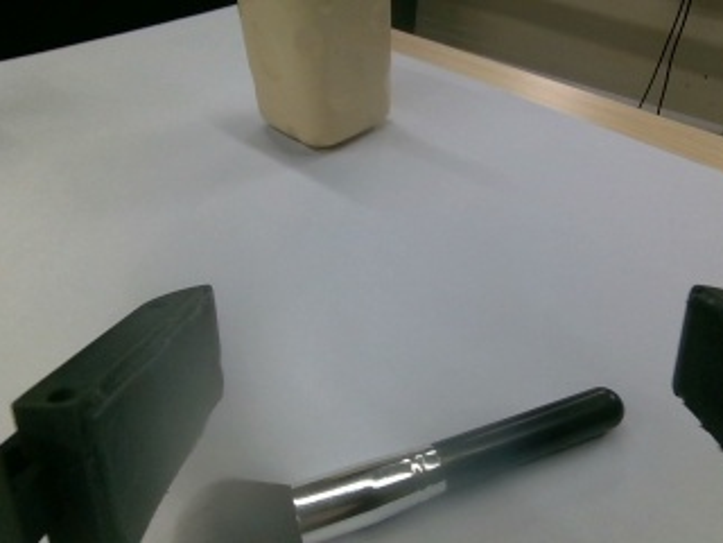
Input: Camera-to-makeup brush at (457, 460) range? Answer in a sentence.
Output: The makeup brush at (457, 460) appears at a camera distance of 17 cm.
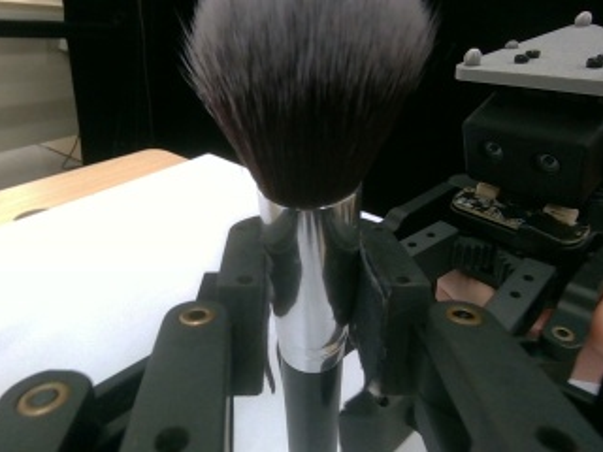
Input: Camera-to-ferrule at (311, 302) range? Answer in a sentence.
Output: The ferrule at (311, 302) appears at a camera distance of 9 cm.
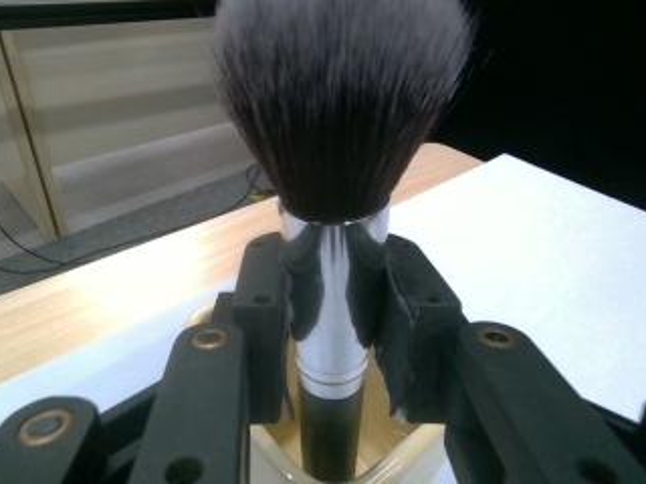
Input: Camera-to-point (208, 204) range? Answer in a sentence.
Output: Point (208, 204) appears at a camera distance of 161 cm.
